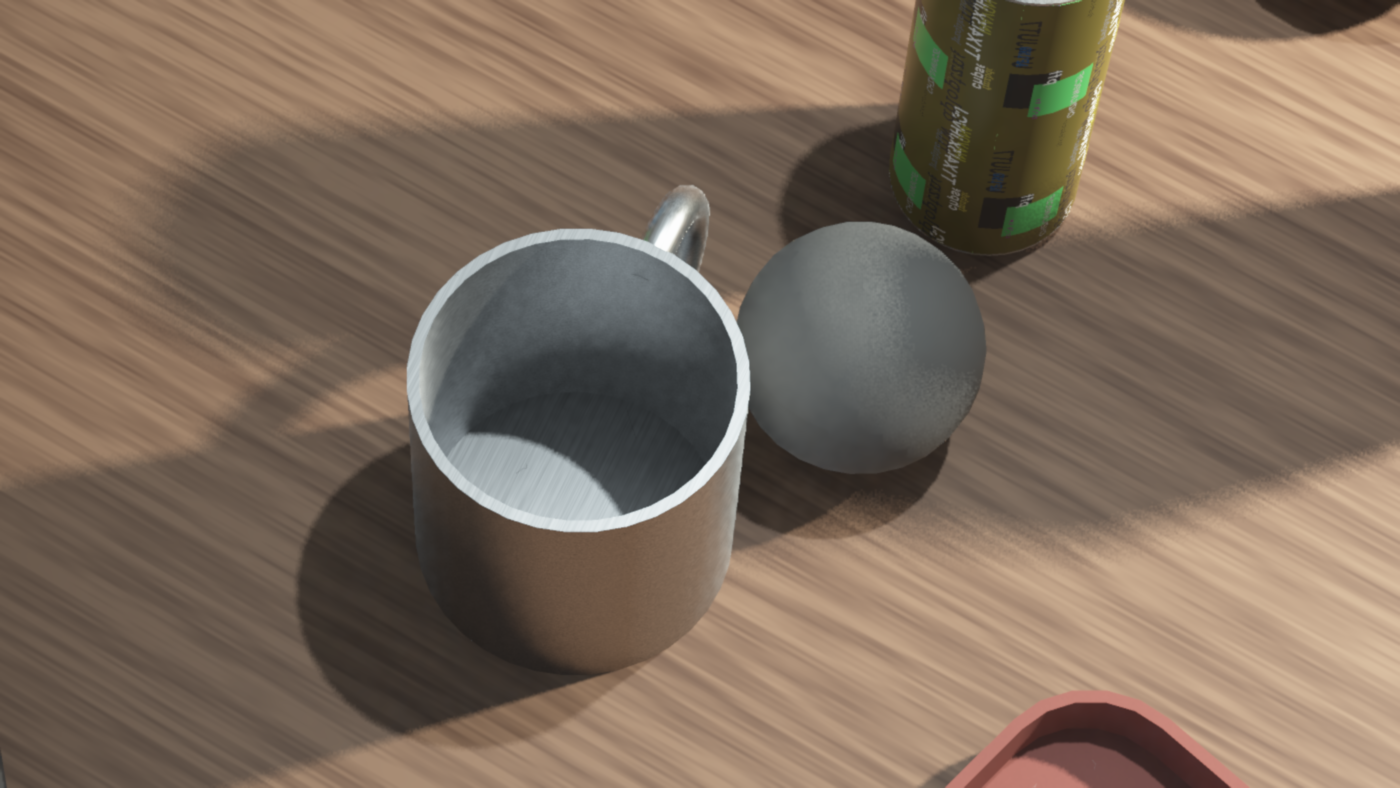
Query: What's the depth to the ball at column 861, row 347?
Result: Approx. 98.6 cm.
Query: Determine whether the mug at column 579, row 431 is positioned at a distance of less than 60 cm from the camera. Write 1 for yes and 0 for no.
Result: 0
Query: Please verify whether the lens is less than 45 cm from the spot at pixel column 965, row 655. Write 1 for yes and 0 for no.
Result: 0
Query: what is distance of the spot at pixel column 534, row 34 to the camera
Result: Approx. 110.0 cm.
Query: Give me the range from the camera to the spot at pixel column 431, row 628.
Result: Approx. 101.3 cm.
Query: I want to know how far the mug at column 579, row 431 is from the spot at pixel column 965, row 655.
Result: Approx. 12.0 cm.
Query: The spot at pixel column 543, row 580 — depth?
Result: Approx. 95.8 cm.
